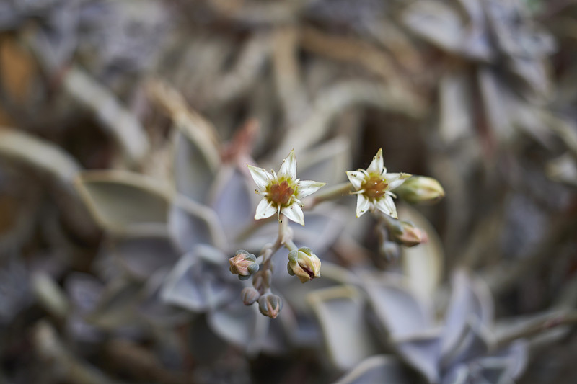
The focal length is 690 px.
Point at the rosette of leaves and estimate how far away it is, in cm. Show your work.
Location: (198, 236)
Edges: (94, 217), (324, 249)
Size in the image = sqrt((324 - 94)^2 + (249 - 217)^2) = 232 px
Physical size ≈ 7.0 cm
Distance from the camera = focal length * physical size / size in the image = 690 * 7.0 / 232 = 20.8 cm
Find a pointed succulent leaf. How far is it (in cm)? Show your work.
Location: (122, 199)
Edges: (76, 187), (167, 210)
Size in the image = sqrt((167 - 76)^2 + (210 - 187)^2) = 94 px
Physical size ≈ 2.9 cm
Distance from the camera = focal length * physical size / size in the image = 690 * 2.9 / 94 = 21.3 cm
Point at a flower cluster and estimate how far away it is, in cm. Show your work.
Location: (292, 210)
Edges: (228, 261), (433, 179)
Size in the image = sqrt((433 - 228)^2 + (261 - 179)^2) = 221 px
Physical size ≈ 4.8 cm
Distance from the camera = focal length * physical size / size in the image = 690 * 4.8 / 221 = 15.0 cm
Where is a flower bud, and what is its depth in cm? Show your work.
Location: (420, 190)
Edges: (394, 189), (444, 191)
Size in the image = sqrt((444 - 394)^2 + (191 - 189)^2) = 50 px
Physical size ≈ 1.2 cm
Distance from the camera = focal length * physical size / size in the image = 690 * 1.2 / 50 = 16.6 cm
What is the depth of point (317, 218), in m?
0.220
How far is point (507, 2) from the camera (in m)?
0.260
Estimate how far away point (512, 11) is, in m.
0.260
